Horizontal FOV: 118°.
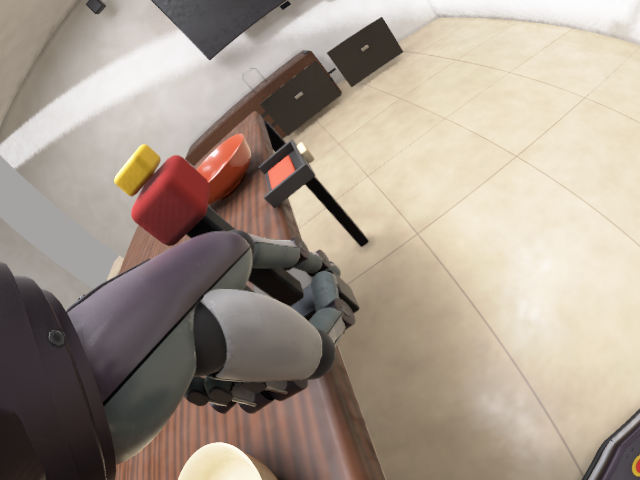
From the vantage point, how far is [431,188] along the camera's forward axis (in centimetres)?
139.2

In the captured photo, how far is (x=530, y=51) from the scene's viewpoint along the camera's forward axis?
1515 mm

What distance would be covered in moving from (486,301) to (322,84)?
2357 millimetres

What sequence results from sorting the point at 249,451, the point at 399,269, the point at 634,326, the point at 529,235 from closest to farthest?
the point at 249,451 → the point at 634,326 → the point at 529,235 → the point at 399,269

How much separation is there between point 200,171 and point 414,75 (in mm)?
2219

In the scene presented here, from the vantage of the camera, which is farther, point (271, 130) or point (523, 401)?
point (271, 130)

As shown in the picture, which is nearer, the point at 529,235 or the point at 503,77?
the point at 529,235

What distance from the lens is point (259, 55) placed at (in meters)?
2.793

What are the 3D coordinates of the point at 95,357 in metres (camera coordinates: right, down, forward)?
(-0.045, 0.023, 0.047)

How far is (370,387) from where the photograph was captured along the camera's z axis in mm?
996

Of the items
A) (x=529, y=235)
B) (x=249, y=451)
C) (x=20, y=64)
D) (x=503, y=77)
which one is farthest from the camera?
(x=20, y=64)

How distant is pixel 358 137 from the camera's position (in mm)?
2106

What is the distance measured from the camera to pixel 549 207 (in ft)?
3.101

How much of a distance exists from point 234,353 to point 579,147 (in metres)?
1.514

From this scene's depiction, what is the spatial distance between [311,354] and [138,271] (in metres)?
0.064

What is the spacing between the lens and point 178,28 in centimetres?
239.3

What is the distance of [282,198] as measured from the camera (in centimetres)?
45.1

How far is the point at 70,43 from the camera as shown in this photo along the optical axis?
6.735ft

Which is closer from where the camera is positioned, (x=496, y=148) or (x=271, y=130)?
(x=271, y=130)

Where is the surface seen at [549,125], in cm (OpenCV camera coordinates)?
(110.4, -55.1, 113.1)

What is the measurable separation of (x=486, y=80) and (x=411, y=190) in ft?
3.349

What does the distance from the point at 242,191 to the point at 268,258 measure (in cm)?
46.8

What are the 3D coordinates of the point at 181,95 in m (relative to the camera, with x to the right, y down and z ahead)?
(-1.475, -1.538, 2.822)
